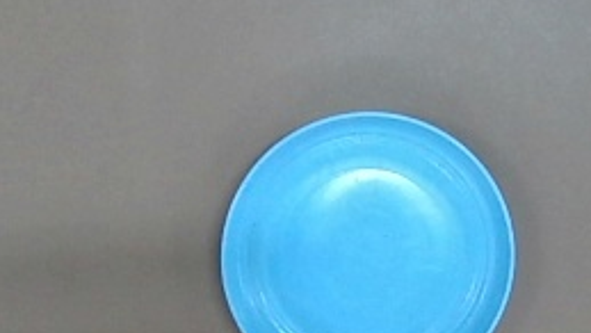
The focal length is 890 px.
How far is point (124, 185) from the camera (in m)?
0.610
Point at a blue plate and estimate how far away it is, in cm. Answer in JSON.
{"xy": [368, 229], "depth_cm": 60.8}
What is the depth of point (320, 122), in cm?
57.8
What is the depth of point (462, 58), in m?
0.590
